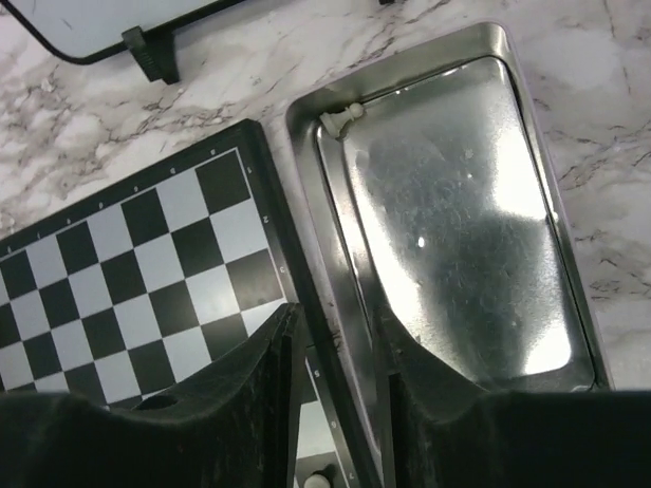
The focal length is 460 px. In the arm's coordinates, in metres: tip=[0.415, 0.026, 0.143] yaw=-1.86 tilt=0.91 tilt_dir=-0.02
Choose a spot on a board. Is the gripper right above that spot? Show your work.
Board: at (118, 293)
Going straight down, the gripper lands at: (414, 286)
Error right in the picture ≈ -0.200 m
Error up in the picture ≈ -0.006 m
Picture right, in the arm's axes = (cos(yaw), sin(yaw)) = (cos(-1.86), sin(-1.86)) = (-0.285, -0.958)
Picture up, in the arm's axes = (-sin(yaw), cos(yaw)) = (0.958, -0.285)
Move = error right × picture right + error up × picture up = -0.200 × (-0.285, -0.958) + (-0.006) × (0.958, -0.285) = (0.051, 0.193) m
Target = tip + move = (0.415, 0.026) + (0.051, 0.193) = (0.466, 0.219) m
Distance to move = √(0.051² + 0.193²) = 0.200 m
Lined up (within 0.02 m)? 0.200 ≥ 0.02, so no
